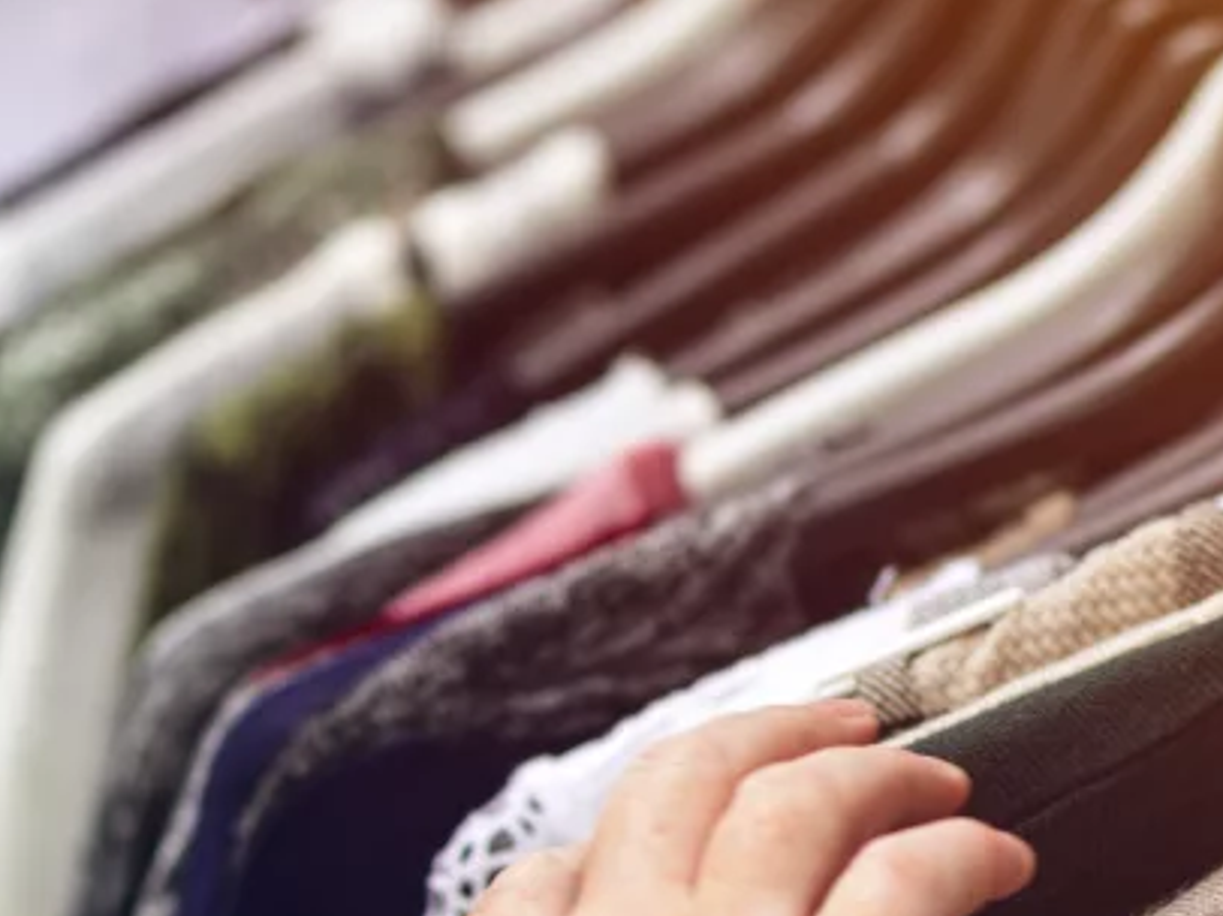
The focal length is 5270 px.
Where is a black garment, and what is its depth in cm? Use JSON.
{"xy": [1194, 757], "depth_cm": 129.0}
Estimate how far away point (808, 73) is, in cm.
179.0
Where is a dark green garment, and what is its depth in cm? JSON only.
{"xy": [22, 426], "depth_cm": 170.3}
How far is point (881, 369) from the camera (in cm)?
156.3
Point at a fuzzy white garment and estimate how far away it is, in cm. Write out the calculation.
Position in the image: (733, 691)
Opposite edges: (429, 887), (1022, 580)
Size in the image = √((1022 - 429)² + (887 - 580)²) = 668 px
Actual size ≈ 17.1 cm
Depth = focal length × actual size / size in the image = 5270 × 17.1 / 668 = 134.9 cm
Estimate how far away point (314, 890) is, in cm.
144.3
